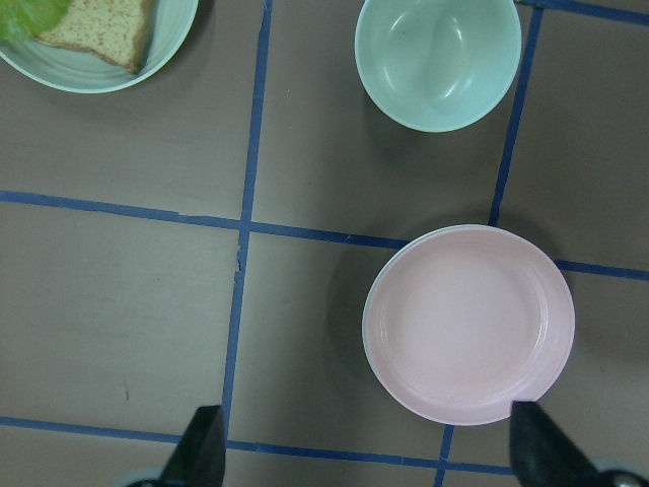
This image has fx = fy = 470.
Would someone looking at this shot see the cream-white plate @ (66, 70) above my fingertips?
Yes

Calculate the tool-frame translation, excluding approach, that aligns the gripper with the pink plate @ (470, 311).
13.1 cm right, then 4.7 cm down

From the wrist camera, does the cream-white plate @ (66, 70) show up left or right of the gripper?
Left

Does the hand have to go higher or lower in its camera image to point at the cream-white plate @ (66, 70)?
Up

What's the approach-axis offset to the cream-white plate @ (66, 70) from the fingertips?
Roughly 28.0 cm

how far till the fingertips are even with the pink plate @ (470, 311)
Roughly 31.8 cm

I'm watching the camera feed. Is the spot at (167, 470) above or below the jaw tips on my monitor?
Below

